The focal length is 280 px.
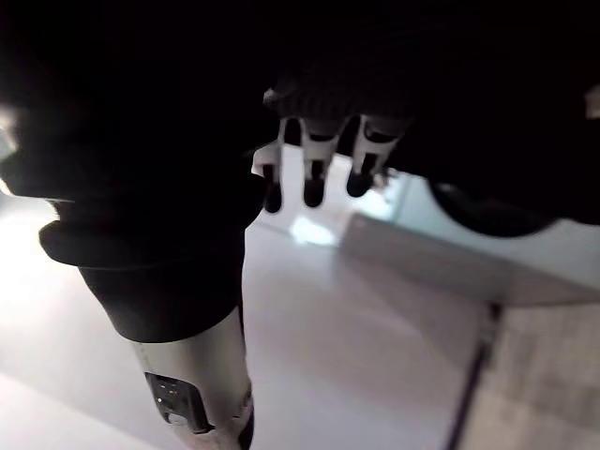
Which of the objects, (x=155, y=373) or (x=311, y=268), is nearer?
(x=155, y=373)

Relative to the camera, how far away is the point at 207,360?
0.07 m

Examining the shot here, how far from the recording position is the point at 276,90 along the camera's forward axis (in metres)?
0.06

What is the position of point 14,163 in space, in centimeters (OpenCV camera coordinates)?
(-4.2, -1.1, 4.2)

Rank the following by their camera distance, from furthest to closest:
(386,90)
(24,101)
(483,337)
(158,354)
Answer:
(483,337), (386,90), (158,354), (24,101)

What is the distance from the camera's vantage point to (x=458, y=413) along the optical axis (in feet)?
3.16

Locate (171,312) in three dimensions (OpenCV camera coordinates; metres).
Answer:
(-0.025, 0.016, 0.058)

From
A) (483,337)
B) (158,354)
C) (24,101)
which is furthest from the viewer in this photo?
(483,337)

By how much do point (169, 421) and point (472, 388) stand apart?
1215mm

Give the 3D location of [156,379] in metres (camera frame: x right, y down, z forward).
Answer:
(-0.032, 0.033, 0.066)

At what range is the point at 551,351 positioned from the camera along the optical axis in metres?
0.88

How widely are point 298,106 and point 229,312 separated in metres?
0.06

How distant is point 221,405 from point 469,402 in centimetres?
121.5

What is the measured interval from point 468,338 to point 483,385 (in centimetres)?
16.7

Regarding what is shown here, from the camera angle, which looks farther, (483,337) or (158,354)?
(483,337)

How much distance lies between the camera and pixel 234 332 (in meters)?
0.07

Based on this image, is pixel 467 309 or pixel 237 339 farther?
pixel 467 309

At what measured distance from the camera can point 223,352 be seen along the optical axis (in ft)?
0.23

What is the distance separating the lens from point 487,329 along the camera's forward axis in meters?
0.99

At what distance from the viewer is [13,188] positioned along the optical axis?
0.04 m

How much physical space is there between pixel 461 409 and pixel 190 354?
122.8 cm

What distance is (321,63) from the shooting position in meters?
0.07
